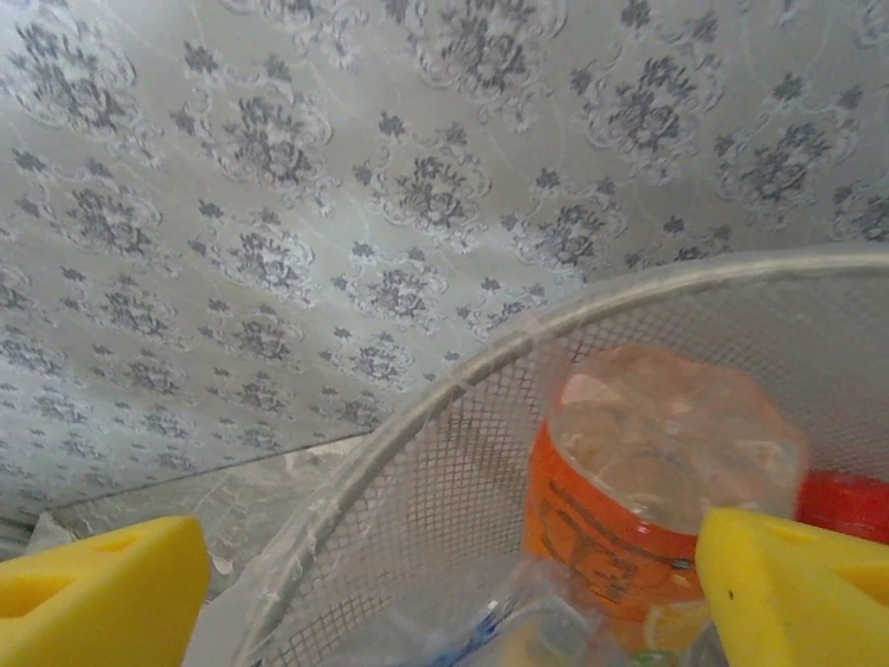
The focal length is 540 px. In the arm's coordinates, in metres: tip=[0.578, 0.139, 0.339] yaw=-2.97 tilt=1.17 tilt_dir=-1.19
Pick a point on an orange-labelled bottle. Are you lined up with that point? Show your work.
Orange-labelled bottle: pixel (632, 487)
Going straight down, the gripper lands at: (563, 612)
Gap right in the picture ~ 0.028 m
Gap up in the picture ~ 0.015 m
Picture right, in the arm's axes = (cos(yaw), sin(yaw)) = (cos(-2.97), sin(-2.97)) = (-0.985, -0.171)
Picture up, in the arm's axes = (-sin(yaw), cos(yaw)) = (0.171, -0.985)
Move = gap right * picture right + gap up * picture up = 0.028 * (-0.985, -0.171) + 0.015 * (0.171, -0.985) = (-0.025, -0.020) m
New position = tip + move = (0.578, 0.139) + (-0.025, -0.020) = (0.553, 0.119) m
Length of the move = sqrt((-0.025)**2 + (-0.020)**2) = 0.032 m
Lined up (within 0.02 m)? 0.032 >= 0.02, so no
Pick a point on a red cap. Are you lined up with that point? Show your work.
Red cap: pixel (846, 505)
Going straight down, the gripper lands at: (563, 612)
Gap right in the picture ~ 0.082 m
Gap up in the picture ~ 0.034 m
Picture right, in the arm's axes = (cos(yaw), sin(yaw)) = (cos(-2.97), sin(-2.97)) = (-0.985, -0.171)
Picture up, in the arm's axes = (-sin(yaw), cos(yaw)) = (0.171, -0.985)
Move = gap right * picture right + gap up * picture up = 0.082 * (-0.985, -0.171) + 0.034 * (0.171, -0.985) = (-0.075, -0.048) m
New position = tip + move = (0.578, 0.139) + (-0.075, -0.048) = (0.503, 0.091) m
Length of the move = sqrt((-0.075)**2 + (-0.048)**2) = 0.089 m
Lined up (within 0.02 m)? 0.089 >= 0.02, so no
